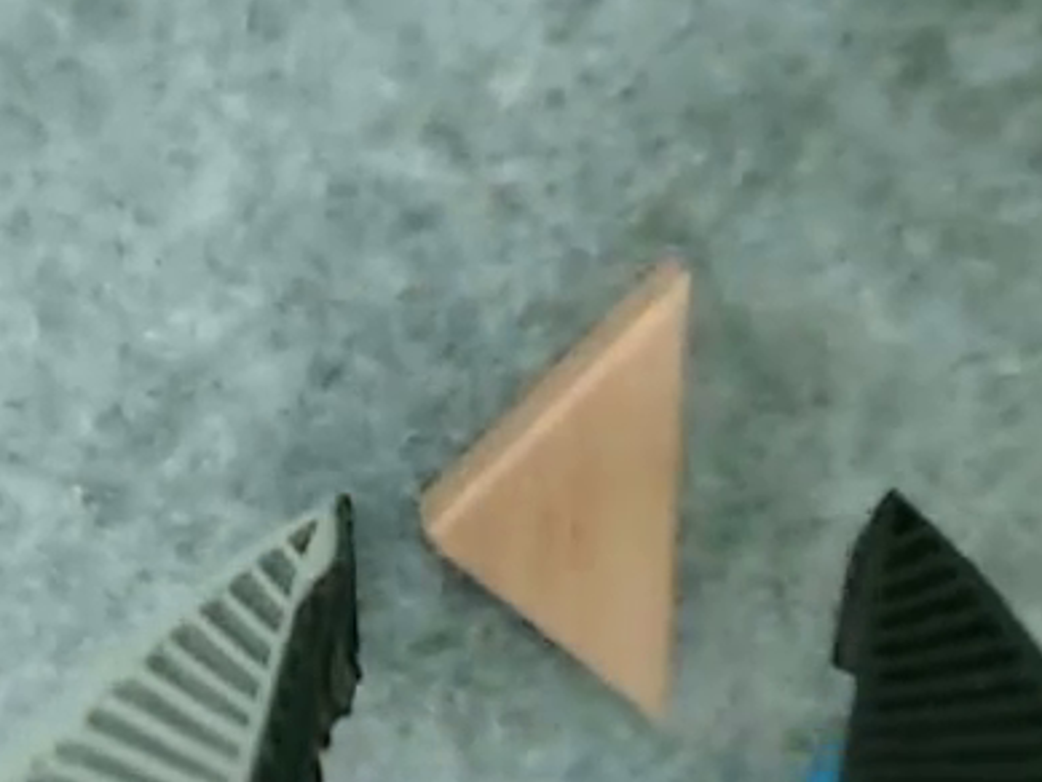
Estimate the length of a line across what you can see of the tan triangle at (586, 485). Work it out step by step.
True size ~ 2.4 cm
Opposite edges: (436, 477), (680, 491)
Size in the image = sqrt((680 - 436)**2 + (491 - 477)**2) = 244 px
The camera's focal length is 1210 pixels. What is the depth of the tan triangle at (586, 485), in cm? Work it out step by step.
Distance = focal length * true size / size in the image = 1210 * 2.4 / 244 = 11.9 cm
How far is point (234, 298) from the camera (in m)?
0.112
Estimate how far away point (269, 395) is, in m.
0.116
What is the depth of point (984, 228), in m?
0.117
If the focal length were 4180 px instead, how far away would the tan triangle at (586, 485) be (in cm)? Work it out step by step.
Distance = focal length * true size / size in the image = 4180 * 2.4 / 244 = 41.1 cm
